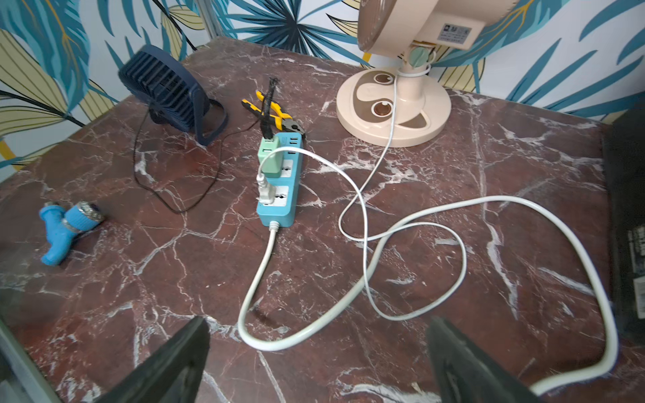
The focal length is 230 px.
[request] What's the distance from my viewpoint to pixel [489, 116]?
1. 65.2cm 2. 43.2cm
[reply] 2
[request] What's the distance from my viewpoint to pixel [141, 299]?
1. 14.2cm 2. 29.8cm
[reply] 2
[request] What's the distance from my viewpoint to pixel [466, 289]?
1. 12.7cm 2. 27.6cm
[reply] 2
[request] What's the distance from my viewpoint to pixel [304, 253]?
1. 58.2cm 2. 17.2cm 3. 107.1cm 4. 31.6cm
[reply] 4
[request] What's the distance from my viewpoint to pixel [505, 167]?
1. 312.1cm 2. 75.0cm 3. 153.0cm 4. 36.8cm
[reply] 4
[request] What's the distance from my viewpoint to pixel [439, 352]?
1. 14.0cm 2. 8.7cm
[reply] 2
